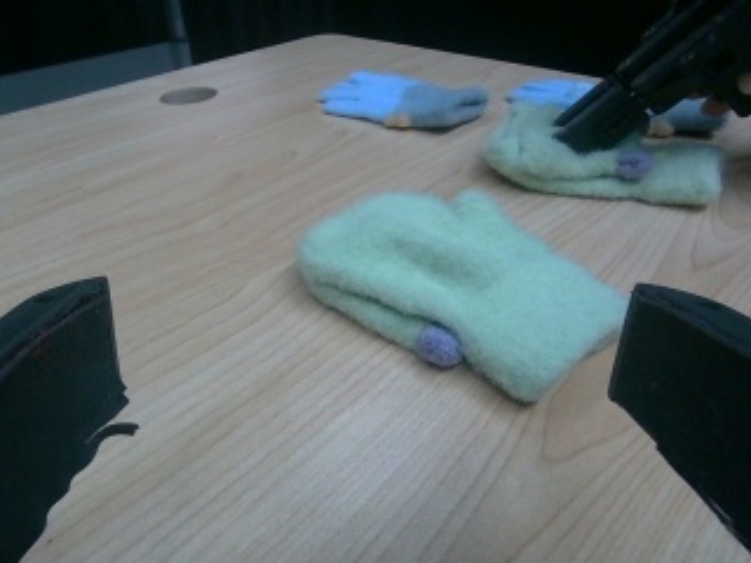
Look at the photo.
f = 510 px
**Question:** Moving the blue glove seen at (395, 99) so it sits at the purple bobble seen at (440, 348): farther from the camera, or closer to the camera?
**Answer:** closer

**Question:** Answer down or up: on screen, which way is the purple bobble seen at (440, 348) from the blue glove seen at (395, 99)?
**Answer:** down

